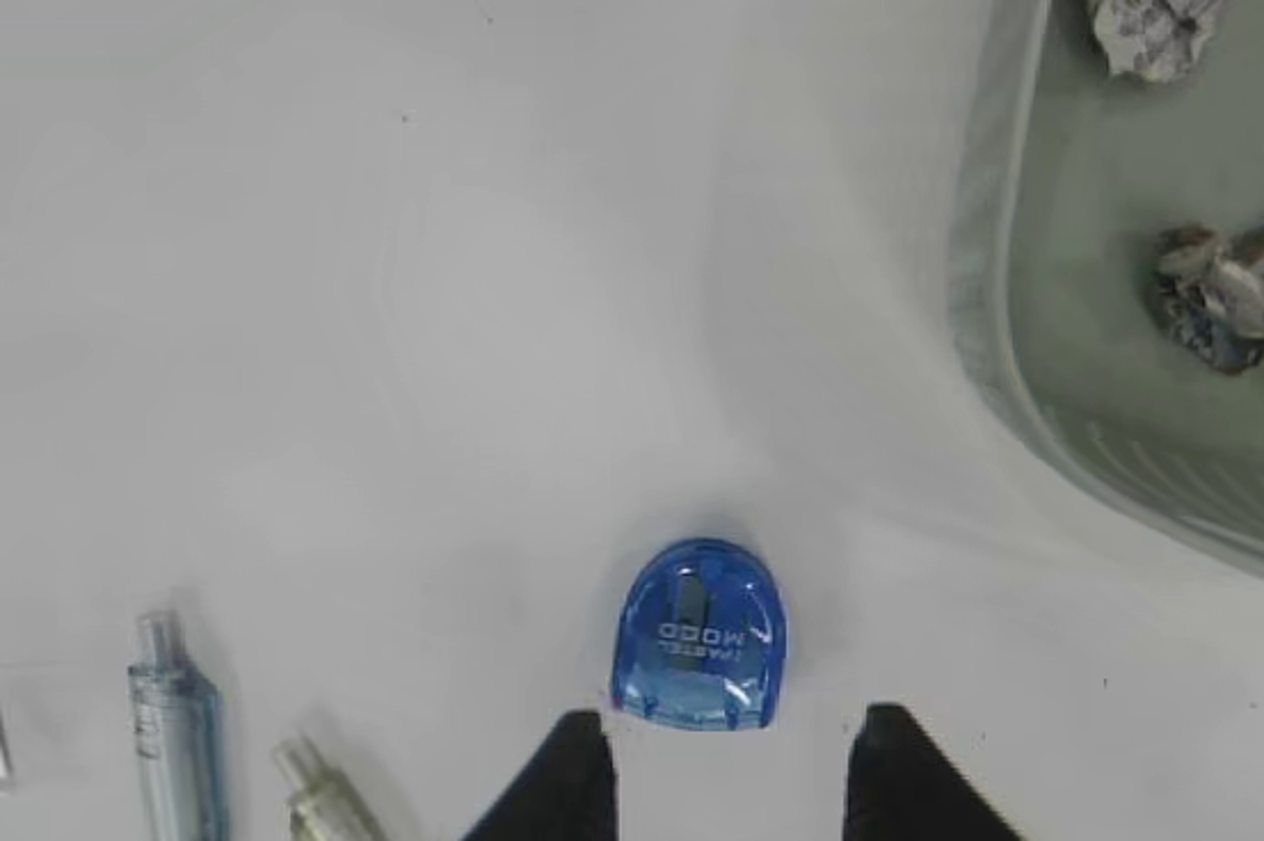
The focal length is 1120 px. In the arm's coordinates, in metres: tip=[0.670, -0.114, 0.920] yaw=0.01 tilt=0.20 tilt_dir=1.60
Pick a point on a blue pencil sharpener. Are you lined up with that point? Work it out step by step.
Blue pencil sharpener: pixel (702, 622)
Spot straight below the gripper: (716, 487)
Error right in the image ≈ -0.003 m
Error up in the image ≈ -0.026 m
Image right, in the arm's axes = (cos(yaw), sin(yaw)) = (cos(0.01), sin(0.01)) = (1.000, 0.010)
Image up, in the arm's axes = (-sin(yaw), cos(yaw)) = (-0.010, 1.000)
Move = error right * image right + error up * image up = -0.003 * (1.000, 0.010) + (-0.026) * (-0.010, 1.000) = (-0.003, -0.026) m
Goal = tip + move = (0.670, -0.114) + (-0.003, -0.026) = (0.667, -0.140) m
Length of the move = sqrt((-0.003)^2 + (-0.026)^2) = 0.026 m
Lined up (within 0.02 m)? 0.026 >= 0.02, so no
